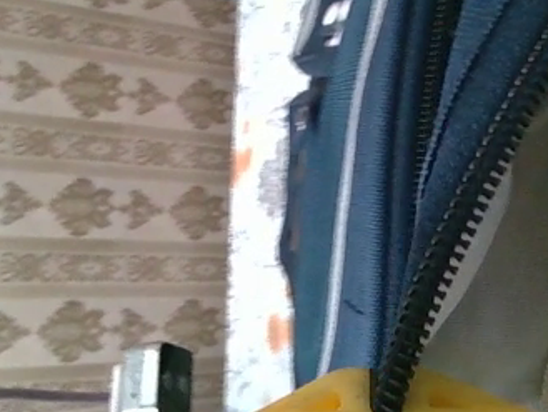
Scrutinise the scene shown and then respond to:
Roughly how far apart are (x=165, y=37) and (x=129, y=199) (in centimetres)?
21.3

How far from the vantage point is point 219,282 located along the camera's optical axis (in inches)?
33.57

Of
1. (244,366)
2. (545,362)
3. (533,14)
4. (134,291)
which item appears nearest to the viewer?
(533,14)

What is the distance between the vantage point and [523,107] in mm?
76

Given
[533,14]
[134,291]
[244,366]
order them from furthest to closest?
[134,291] → [244,366] → [533,14]

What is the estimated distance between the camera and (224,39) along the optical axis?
0.88 metres

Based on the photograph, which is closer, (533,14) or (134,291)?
(533,14)

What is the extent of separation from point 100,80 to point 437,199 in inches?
31.17

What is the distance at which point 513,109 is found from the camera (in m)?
0.08

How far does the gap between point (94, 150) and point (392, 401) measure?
773 millimetres

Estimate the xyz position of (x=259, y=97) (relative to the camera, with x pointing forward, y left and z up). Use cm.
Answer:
(71.9, 1.6, 11.9)

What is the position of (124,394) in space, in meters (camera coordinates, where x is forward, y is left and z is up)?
(0.392, 0.083, -0.105)

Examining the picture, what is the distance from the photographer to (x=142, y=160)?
0.83 m

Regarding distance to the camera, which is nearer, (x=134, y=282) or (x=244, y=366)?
(x=244, y=366)

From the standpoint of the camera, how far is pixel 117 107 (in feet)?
2.71

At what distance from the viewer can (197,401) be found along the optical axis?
83.4 centimetres

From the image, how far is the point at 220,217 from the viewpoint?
86.1 cm

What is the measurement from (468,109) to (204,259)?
2.563 feet

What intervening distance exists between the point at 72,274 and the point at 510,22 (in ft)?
2.52

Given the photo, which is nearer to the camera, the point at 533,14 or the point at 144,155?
the point at 533,14

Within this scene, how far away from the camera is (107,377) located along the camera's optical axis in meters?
0.80

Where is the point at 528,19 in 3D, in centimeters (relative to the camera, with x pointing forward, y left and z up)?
(7.7, -3.2, 2.3)

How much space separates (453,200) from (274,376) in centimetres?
57.4
